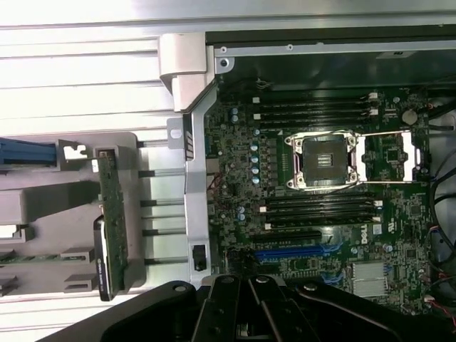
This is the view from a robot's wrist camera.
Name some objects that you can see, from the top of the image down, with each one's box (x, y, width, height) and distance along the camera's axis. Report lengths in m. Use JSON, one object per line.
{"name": "green computer motherboard", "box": [205, 88, 225, 226], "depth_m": 0.360}
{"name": "grey foam tray", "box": [0, 133, 146, 161], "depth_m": 0.368}
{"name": "blue plastic part", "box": [0, 138, 56, 27], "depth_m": 0.264}
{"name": "blue plastic part", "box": [255, 243, 87, 17], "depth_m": 0.361}
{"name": "silver heatsink", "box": [352, 262, 36, 35], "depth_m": 0.363}
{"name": "blue plastic part", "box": [321, 272, 23, 13], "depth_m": 0.361}

